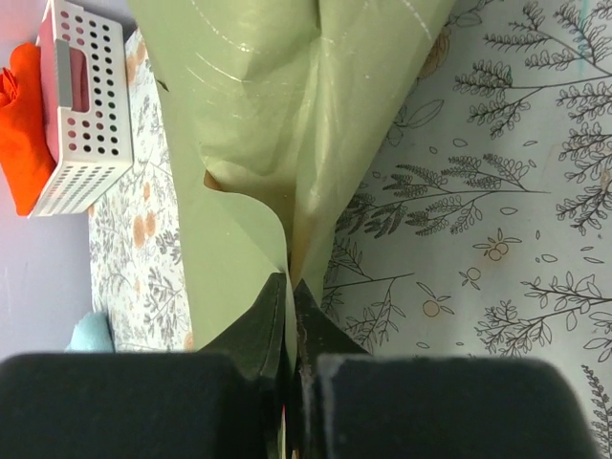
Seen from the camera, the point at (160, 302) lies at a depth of 45 cm.
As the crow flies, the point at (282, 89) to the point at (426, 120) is 10 cm.
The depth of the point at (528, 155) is 16 cm.
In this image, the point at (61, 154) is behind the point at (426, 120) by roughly 24 cm.
